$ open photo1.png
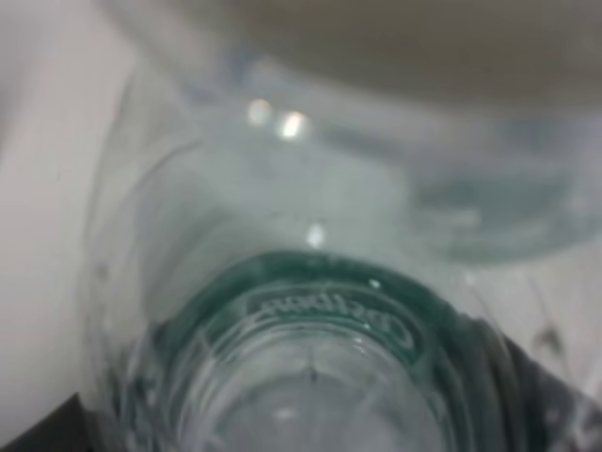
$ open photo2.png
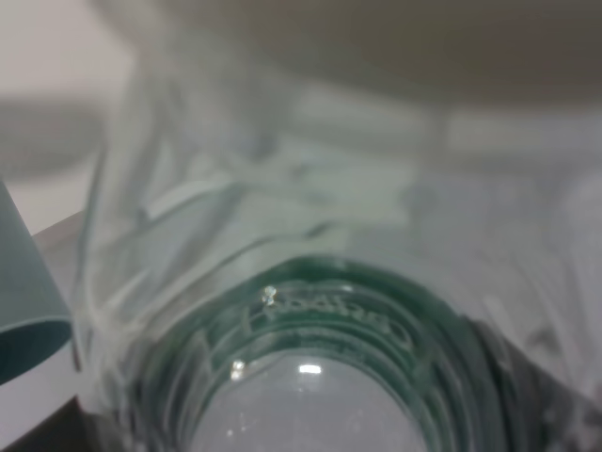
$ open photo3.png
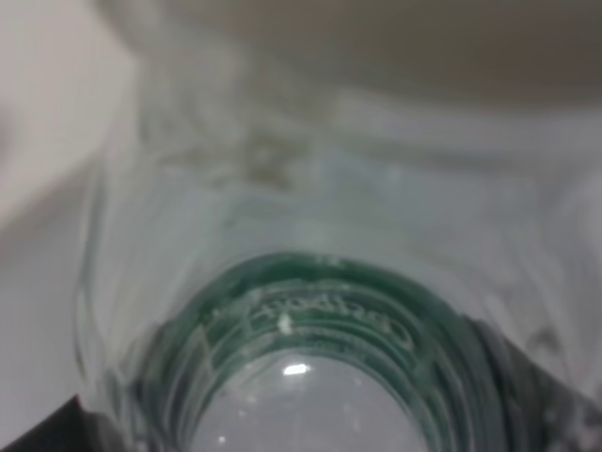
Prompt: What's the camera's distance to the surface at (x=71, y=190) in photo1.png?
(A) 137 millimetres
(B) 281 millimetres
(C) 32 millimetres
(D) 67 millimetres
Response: (B) 281 millimetres

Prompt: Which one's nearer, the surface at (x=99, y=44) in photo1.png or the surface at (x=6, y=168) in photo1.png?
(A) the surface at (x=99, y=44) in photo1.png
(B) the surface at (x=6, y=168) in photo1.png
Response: (B) the surface at (x=6, y=168) in photo1.png

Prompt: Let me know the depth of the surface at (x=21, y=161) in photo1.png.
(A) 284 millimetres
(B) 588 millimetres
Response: (A) 284 millimetres

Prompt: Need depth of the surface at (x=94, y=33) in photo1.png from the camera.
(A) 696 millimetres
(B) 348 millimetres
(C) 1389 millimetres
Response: (B) 348 millimetres

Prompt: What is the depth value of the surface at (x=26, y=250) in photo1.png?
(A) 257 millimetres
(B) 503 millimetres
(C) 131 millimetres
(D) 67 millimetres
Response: (A) 257 millimetres

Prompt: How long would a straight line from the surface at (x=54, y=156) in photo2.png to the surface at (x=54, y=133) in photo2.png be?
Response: 18 millimetres

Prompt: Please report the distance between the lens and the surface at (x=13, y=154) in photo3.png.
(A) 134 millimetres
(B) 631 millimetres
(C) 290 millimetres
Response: (C) 290 millimetres

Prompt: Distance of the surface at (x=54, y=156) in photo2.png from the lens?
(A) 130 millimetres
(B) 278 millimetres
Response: (B) 278 millimetres

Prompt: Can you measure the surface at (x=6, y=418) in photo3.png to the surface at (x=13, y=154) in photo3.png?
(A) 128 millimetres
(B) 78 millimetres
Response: (A) 128 millimetres

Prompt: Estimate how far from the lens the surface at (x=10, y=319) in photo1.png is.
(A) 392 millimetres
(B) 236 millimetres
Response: (B) 236 millimetres

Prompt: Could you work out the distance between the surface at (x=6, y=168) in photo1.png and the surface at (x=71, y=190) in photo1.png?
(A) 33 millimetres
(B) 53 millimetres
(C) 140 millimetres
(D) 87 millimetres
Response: (A) 33 millimetres

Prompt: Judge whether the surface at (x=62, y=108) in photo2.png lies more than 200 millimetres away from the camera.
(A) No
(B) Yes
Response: (B) Yes

